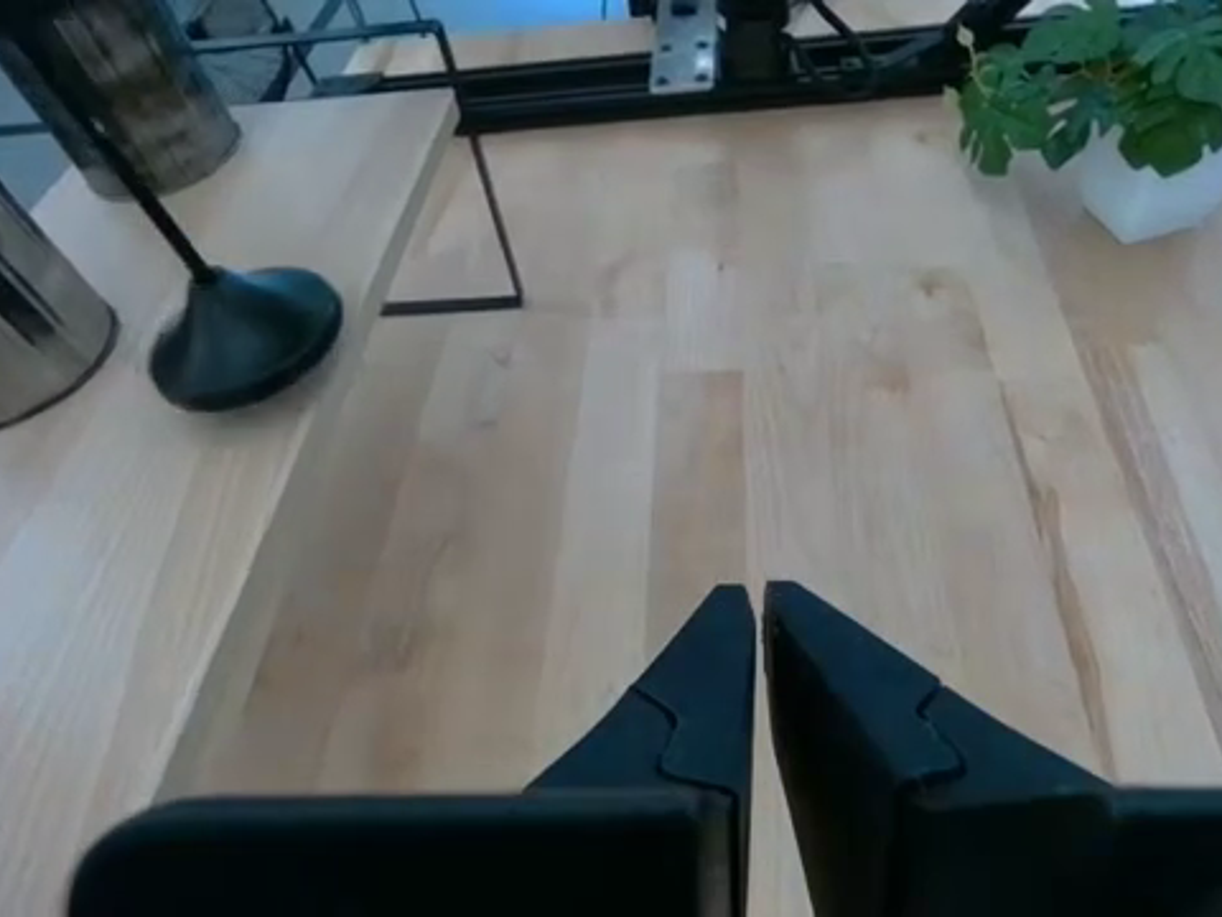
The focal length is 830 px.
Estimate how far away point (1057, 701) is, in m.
0.345
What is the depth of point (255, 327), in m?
0.290
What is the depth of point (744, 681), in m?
0.076
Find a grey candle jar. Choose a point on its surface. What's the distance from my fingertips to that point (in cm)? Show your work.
Where the fingertips would meet: pixel (747, 611), depth ≈ 11.0 cm
Grey candle jar: pixel (113, 42), depth ≈ 34.2 cm
Forward = object depth - fingertip depth = 34.2 - 11.0 = 23.2 cm
Right of the fingertips ≈ -24.4 cm
Down from the fingertips ≈ -19.7 cm
Distance = √(forward² + right² + down²) = √(23.2² + (-24.4)² + (-19.7)²) = 39.0 cm
